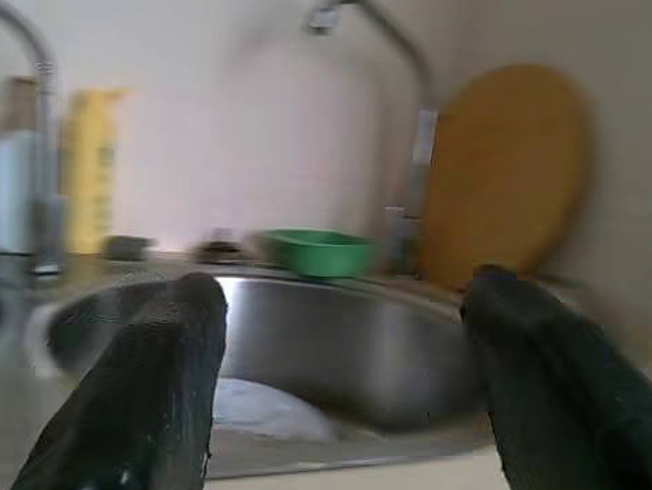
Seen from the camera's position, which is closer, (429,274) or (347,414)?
(347,414)

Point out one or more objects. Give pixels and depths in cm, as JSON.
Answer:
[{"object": "plate", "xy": [264, 412], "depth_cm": 58.9}]

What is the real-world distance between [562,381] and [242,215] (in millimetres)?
692

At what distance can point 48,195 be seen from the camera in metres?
0.53

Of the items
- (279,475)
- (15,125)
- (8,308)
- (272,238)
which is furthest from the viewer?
(272,238)

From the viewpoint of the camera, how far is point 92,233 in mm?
614

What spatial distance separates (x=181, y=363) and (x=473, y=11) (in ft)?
2.83

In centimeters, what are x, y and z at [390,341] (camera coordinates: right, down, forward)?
(6.9, 10.5, 60.4)

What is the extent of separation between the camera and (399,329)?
0.60 meters

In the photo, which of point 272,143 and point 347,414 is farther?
point 272,143

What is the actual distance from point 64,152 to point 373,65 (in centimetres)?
44.0

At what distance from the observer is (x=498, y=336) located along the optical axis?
8.6 centimetres

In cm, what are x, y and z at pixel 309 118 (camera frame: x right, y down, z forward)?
(-2.4, -17.6, 77.2)

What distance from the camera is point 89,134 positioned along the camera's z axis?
59.3 cm

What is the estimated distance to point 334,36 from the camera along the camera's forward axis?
0.78 metres

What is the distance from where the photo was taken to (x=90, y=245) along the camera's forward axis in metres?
0.61

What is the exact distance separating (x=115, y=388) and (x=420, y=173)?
0.73m

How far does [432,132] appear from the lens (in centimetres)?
77.5
